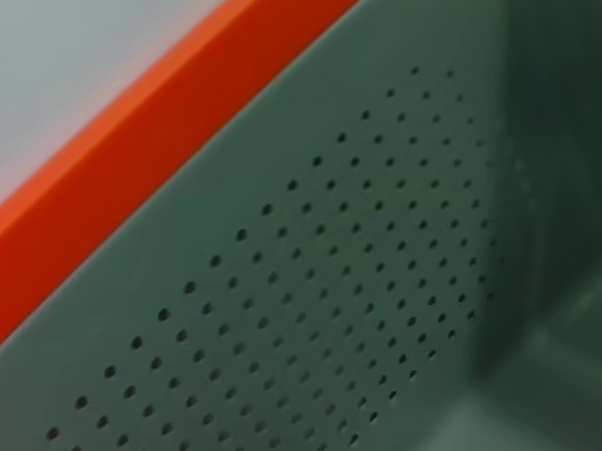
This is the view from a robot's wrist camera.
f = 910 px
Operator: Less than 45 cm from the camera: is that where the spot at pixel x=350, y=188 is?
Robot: Yes.
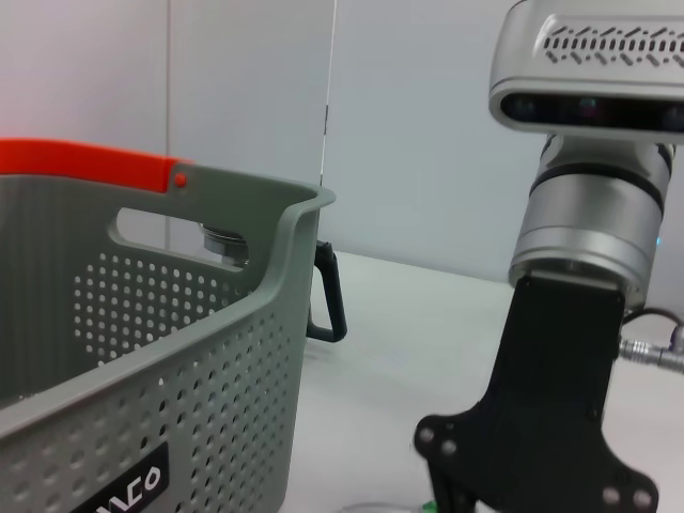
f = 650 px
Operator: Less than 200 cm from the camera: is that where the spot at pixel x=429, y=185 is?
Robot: Yes.
